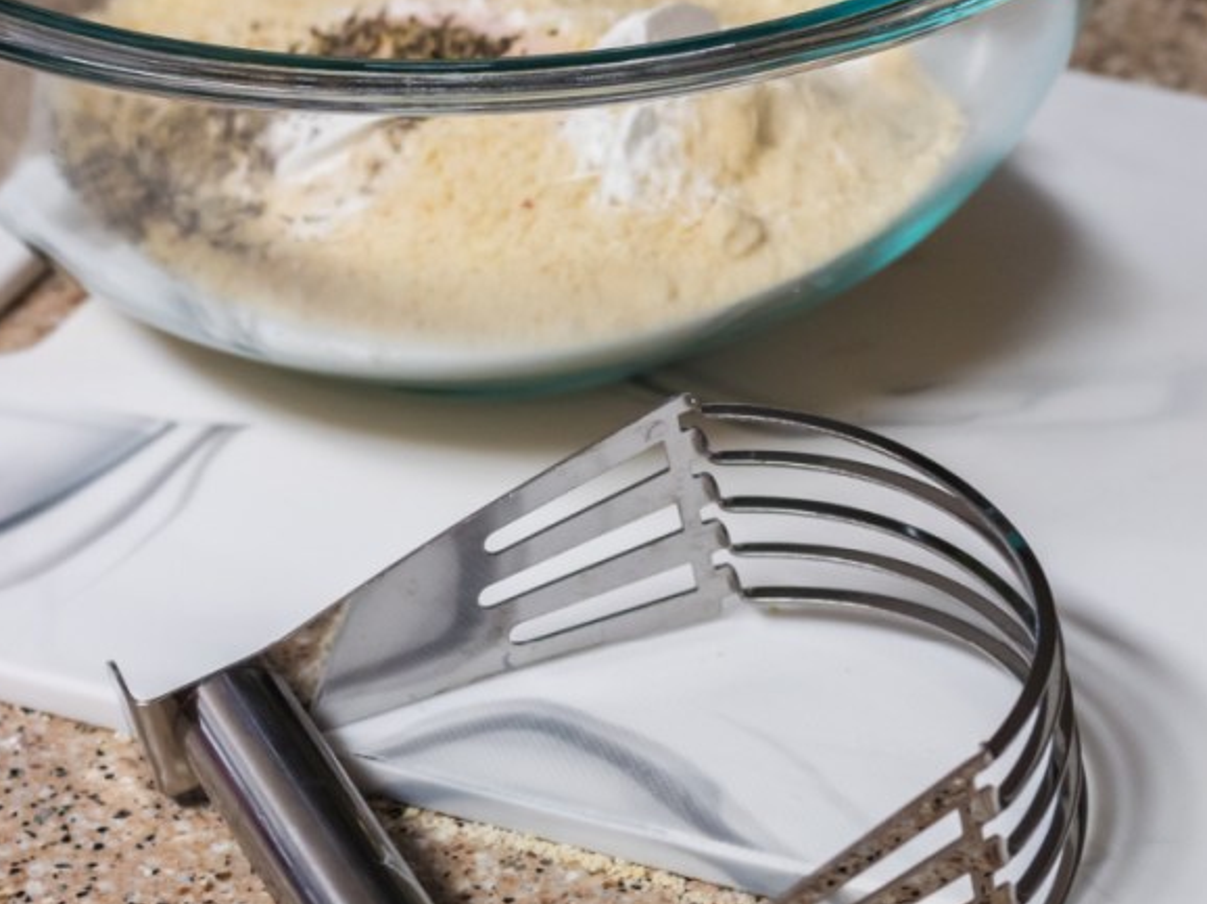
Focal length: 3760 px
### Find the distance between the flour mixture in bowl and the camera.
Close to 0.605 m.

